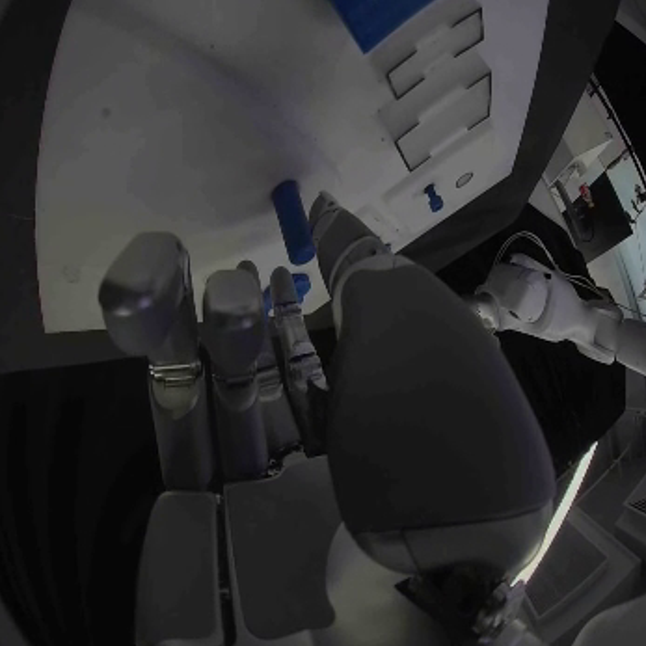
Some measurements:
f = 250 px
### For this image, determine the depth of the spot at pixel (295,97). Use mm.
96

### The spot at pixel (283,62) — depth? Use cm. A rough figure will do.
8

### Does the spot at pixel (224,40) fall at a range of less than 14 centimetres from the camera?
yes

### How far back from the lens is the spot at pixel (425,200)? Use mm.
232

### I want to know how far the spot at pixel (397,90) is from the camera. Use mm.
97

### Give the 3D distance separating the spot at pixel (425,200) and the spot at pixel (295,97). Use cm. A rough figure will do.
18

